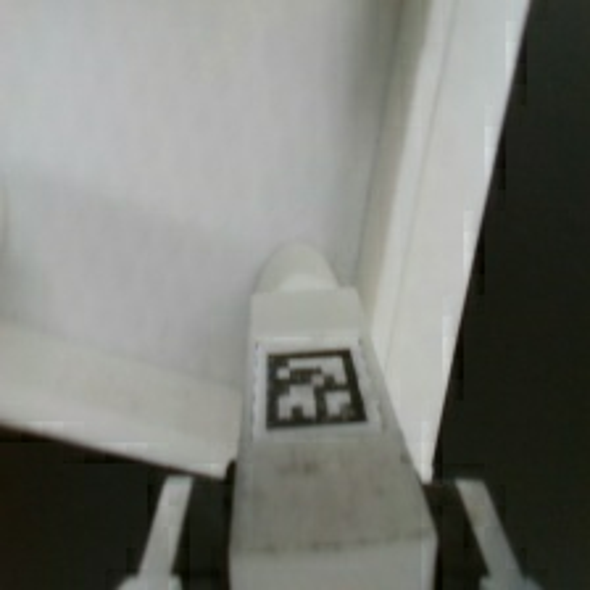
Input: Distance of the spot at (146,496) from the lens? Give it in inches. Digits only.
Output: 6.4
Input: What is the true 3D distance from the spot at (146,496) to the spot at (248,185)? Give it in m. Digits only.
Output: 0.080
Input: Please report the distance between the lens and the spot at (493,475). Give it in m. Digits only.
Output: 0.176
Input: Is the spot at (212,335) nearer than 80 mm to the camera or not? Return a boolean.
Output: False
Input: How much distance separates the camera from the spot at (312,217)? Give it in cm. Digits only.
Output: 14.9
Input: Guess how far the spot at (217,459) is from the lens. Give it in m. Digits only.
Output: 0.131
